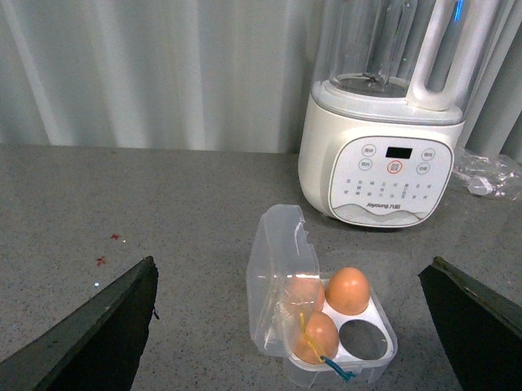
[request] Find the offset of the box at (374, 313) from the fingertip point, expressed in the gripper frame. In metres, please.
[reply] 0.10 metres to the right, then 0.18 metres down, then 0.14 metres forward
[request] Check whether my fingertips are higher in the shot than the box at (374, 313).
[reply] yes
